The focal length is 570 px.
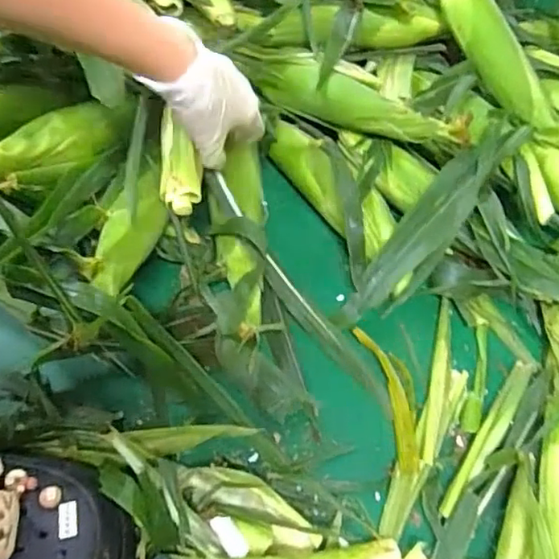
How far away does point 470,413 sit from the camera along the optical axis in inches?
20.33

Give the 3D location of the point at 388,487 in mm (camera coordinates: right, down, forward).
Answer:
(94, 177, 493)

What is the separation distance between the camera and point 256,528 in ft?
1.554

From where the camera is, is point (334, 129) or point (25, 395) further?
point (334, 129)

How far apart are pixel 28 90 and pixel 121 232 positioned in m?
0.210

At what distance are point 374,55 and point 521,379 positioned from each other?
1.337 feet

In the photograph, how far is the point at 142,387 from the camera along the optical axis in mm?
546

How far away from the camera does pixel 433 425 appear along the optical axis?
1.685ft

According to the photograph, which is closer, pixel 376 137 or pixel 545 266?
pixel 545 266

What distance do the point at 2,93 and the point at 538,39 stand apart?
0.666m

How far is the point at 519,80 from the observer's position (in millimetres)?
592

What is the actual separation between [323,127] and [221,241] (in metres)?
0.198

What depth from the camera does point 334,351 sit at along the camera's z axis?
54.8 cm

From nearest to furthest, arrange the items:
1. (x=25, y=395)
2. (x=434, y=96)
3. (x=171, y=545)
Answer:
(x=171, y=545) < (x=25, y=395) < (x=434, y=96)

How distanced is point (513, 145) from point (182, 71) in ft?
1.166

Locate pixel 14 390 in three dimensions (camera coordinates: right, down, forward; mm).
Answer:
(-237, 99, 533)

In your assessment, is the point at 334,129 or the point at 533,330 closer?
the point at 533,330

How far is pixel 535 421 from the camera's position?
50.3 centimetres

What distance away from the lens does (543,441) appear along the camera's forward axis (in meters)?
0.487

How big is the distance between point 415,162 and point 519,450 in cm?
30.3

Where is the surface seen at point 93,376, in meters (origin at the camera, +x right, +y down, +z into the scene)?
(-0.172, 0.089, 0.547)

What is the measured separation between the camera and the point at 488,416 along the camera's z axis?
52.0cm

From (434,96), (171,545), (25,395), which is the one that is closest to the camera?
(171,545)
